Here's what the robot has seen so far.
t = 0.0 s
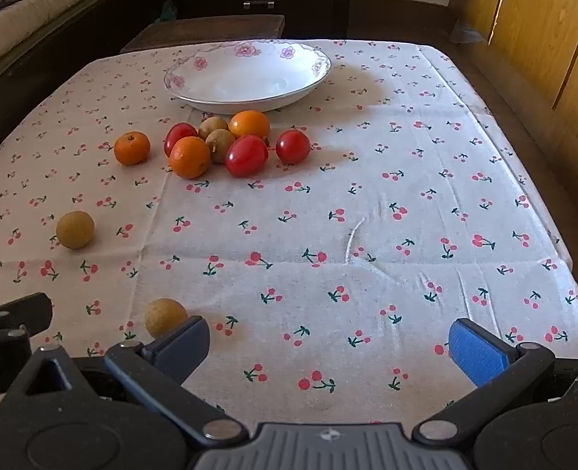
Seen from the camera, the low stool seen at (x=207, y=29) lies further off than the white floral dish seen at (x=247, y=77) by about 6.1 in.
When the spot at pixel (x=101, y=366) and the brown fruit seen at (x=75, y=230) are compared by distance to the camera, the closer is the spot at pixel (x=101, y=366).
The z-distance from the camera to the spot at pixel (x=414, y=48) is 19.5 in.
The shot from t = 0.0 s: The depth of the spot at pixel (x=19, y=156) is 13.0 in.
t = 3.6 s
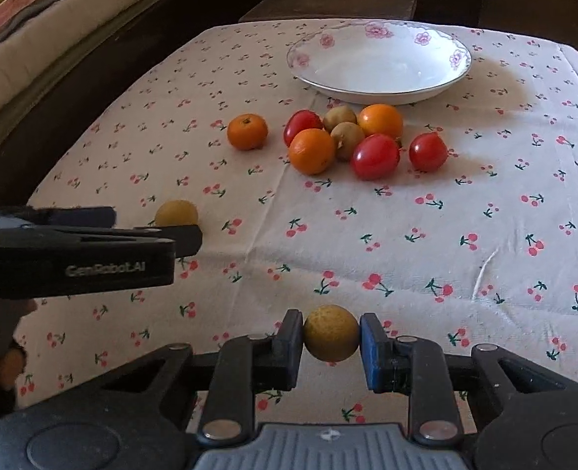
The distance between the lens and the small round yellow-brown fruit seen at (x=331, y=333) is 4.9 in.
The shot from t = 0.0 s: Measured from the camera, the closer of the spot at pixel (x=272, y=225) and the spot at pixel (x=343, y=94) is the spot at pixel (x=272, y=225).
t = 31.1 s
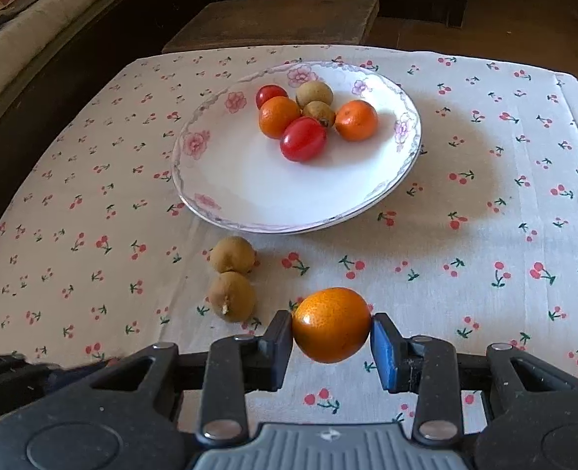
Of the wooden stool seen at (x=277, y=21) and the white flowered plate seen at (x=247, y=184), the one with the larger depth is the wooden stool.
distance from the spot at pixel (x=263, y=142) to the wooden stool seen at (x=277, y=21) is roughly 9.8 in
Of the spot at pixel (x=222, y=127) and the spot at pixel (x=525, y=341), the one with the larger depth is the spot at pixel (x=222, y=127).
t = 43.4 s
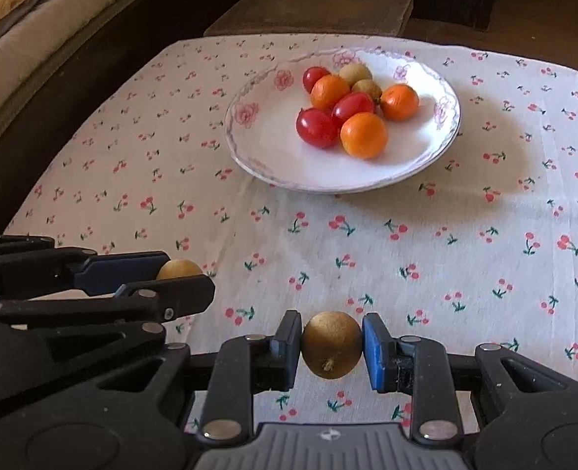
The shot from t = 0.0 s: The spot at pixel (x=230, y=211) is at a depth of 10.8 in.
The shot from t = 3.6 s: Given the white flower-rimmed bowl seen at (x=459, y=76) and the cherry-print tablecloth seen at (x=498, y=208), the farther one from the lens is the white flower-rimmed bowl.
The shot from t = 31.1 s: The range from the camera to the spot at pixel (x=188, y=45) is 17.3 in.
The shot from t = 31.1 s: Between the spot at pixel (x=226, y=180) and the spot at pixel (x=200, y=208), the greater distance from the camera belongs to the spot at pixel (x=226, y=180).
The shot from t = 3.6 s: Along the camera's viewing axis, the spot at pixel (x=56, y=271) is 4.7 in out.
